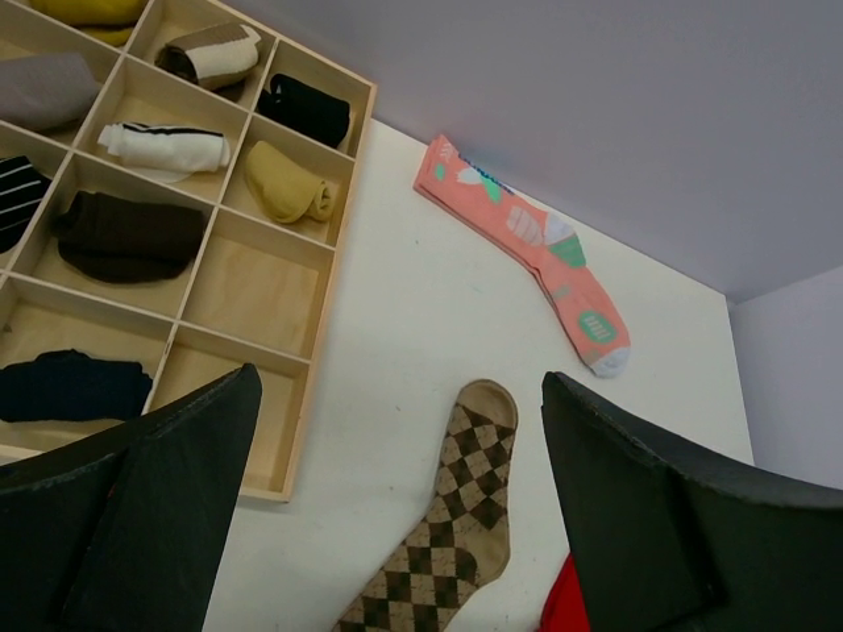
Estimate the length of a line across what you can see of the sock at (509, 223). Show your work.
Real span ~ 35.9 cm
Edge pixels: (431, 143), (628, 346)
Apparent span = sqrt((628 - 431)**2 + (346 - 143)**2) = 283 px
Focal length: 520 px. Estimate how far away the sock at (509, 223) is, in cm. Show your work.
Distance from the camera = focal length * real span / apparent span = 520 * 35.9 / 283 = 66.0 cm
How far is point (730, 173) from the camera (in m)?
0.64
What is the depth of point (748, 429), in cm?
83.1
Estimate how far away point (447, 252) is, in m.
0.61
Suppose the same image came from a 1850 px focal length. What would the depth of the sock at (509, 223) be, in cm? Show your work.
Distance from the camera = focal length * real span / apparent span = 1850 * 35.9 / 283 = 234.7 cm
